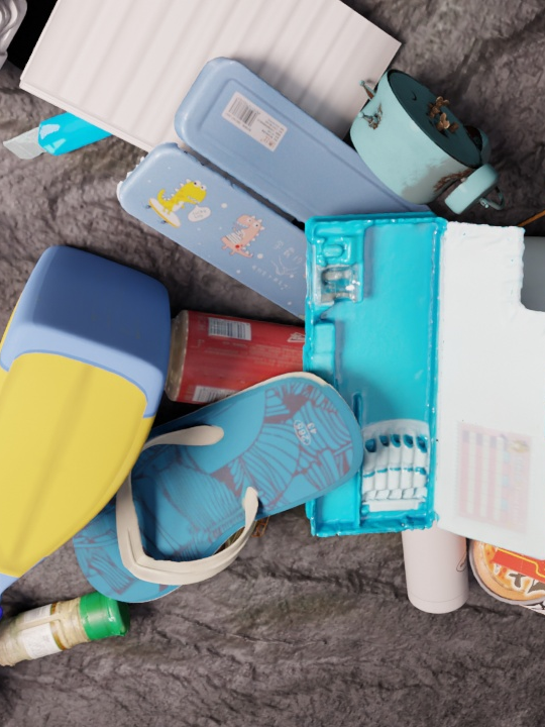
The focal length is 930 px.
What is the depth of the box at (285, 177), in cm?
63.2
